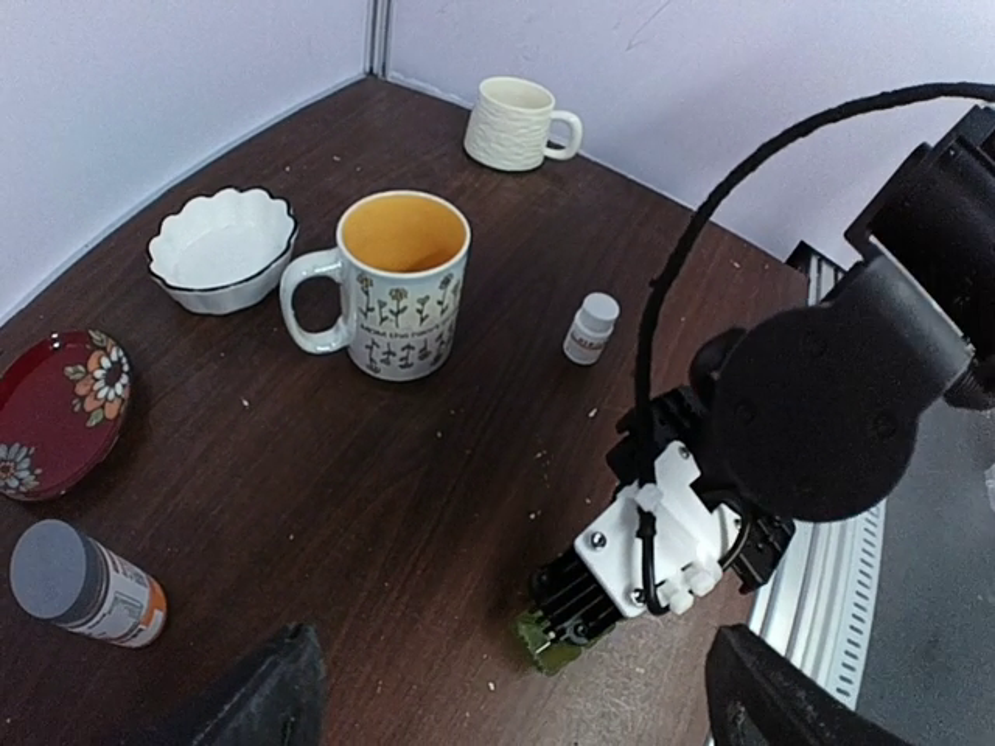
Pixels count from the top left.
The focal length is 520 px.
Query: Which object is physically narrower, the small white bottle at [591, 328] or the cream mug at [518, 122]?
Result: the small white bottle
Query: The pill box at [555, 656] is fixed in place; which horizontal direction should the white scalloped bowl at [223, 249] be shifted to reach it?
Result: right
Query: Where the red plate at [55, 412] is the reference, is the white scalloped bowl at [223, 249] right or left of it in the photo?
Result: right
